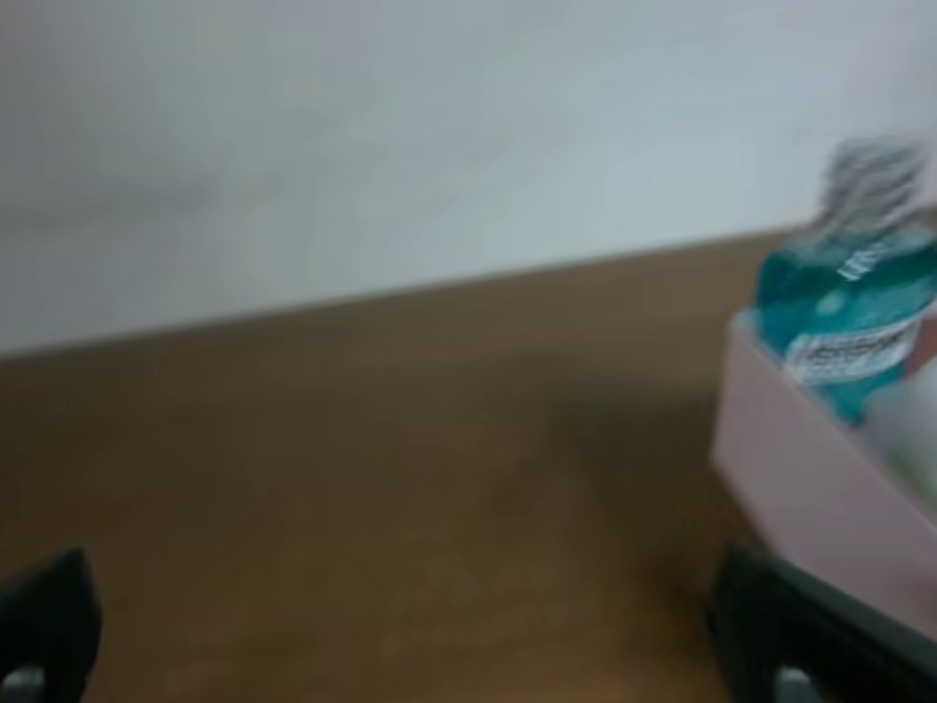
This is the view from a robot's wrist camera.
Query: Left/right offset of the blue mouthwash bottle with respect to the end effector? Answer in a sentence.
Result: The left/right gap between the gripper fingers and the blue mouthwash bottle measures 0.190 metres right.
Query: Tool tip moves 0.1 metres along its heading. Still short of the blue mouthwash bottle afterwards? (yes/no)
Result: Yes
